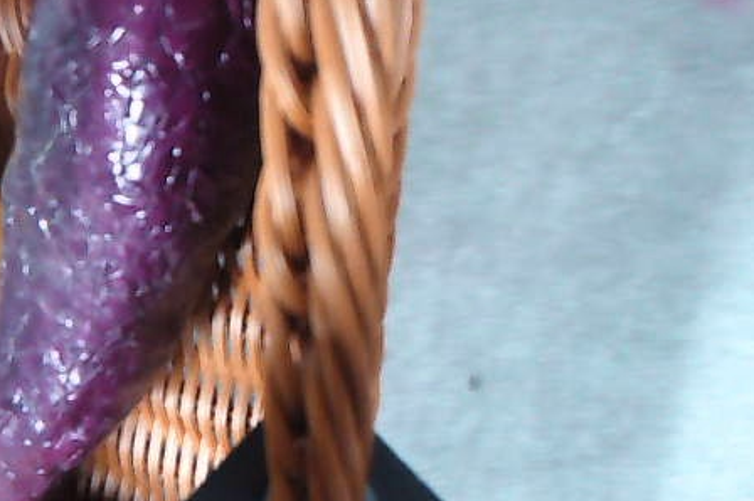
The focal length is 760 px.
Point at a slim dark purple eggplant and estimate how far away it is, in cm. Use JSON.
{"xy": [132, 168], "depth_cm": 13.0}
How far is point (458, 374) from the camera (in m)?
0.26
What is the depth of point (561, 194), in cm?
24.1
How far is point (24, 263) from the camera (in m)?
0.14
